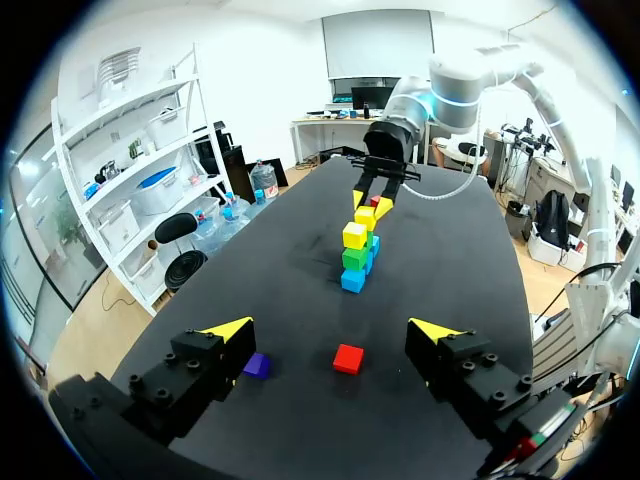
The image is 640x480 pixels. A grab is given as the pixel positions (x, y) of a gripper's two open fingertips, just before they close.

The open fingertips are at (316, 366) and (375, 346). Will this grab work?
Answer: Yes

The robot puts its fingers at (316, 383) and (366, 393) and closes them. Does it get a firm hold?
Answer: No

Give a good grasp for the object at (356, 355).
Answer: [[330, 357], [368, 367]]

